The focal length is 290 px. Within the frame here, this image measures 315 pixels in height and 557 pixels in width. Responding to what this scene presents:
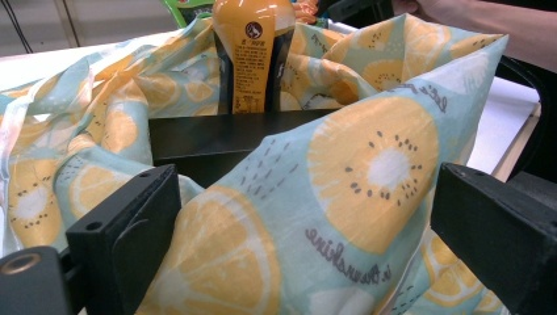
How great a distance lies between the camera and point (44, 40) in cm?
116.0

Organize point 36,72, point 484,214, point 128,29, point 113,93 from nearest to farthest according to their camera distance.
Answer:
point 484,214 → point 113,93 → point 36,72 → point 128,29

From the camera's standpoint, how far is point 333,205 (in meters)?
0.074

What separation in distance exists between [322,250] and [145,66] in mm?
170

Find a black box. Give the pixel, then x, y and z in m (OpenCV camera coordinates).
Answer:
(223, 141), at (-0.034, -0.010, 0.178)

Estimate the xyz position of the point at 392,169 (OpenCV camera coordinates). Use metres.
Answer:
(0.032, 0.003, 0.080)

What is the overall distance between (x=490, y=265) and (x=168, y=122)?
0.584 ft

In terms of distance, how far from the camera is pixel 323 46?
22.7 centimetres

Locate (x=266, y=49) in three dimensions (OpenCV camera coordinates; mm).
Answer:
(-8, -71, 185)

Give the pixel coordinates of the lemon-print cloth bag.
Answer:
[367, 171]

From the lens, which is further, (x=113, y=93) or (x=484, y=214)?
(x=113, y=93)

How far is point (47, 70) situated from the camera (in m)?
0.341

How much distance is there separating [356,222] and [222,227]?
35mm

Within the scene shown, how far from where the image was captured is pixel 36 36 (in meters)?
1.138

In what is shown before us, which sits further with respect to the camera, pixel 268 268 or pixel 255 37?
pixel 255 37

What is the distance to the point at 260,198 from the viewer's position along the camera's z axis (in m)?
0.076

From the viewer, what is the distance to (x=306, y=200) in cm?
7.4

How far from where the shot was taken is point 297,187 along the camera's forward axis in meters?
0.075

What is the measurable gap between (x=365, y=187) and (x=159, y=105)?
0.158m

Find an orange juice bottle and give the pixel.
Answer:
(254,53)
